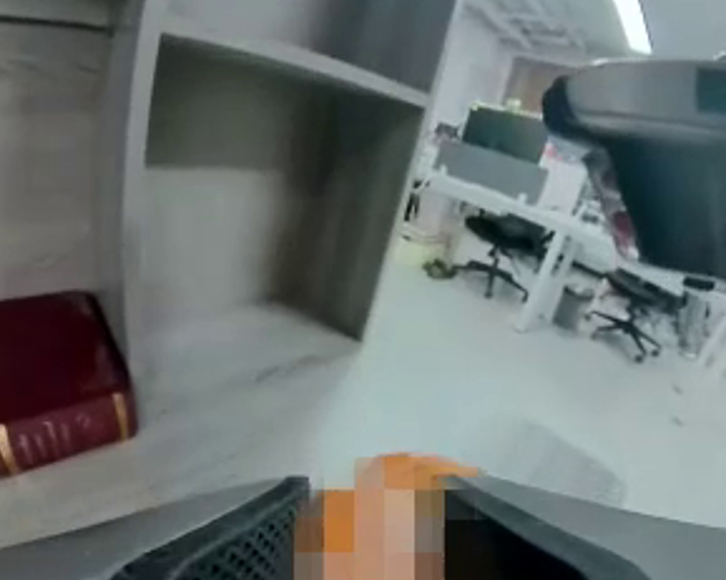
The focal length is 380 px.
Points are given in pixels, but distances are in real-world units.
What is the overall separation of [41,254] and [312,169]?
30.2 cm

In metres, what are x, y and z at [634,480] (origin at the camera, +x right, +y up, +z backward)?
(1.231, -0.866, -1.394)

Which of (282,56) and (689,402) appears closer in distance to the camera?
(282,56)

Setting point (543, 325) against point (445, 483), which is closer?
point (445, 483)

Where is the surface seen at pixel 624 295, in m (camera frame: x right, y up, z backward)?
(1.909, -0.032, -2.455)

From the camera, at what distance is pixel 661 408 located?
195.7 cm

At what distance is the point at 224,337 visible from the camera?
1.290 feet

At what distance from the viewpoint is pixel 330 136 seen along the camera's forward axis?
0.430 m

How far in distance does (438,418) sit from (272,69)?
36.8 cm

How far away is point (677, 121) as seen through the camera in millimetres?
118

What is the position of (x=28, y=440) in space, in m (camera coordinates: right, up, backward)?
(-0.210, -0.094, -0.184)

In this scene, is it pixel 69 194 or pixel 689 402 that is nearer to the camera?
pixel 69 194

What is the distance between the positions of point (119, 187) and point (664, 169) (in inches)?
11.67

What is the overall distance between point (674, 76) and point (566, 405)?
6.771 feet

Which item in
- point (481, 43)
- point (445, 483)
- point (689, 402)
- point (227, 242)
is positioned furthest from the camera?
point (481, 43)

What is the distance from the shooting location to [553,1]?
118.89 inches

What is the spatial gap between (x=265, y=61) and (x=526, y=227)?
2.774m

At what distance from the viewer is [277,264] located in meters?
0.480

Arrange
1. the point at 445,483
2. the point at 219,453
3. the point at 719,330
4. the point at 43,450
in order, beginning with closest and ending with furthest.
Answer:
1. the point at 445,483
2. the point at 43,450
3. the point at 219,453
4. the point at 719,330

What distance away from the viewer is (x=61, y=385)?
0.702 ft

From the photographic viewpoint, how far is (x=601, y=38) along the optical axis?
3389mm

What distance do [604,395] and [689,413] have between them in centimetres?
75.2

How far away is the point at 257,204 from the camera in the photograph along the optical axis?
1.375 feet
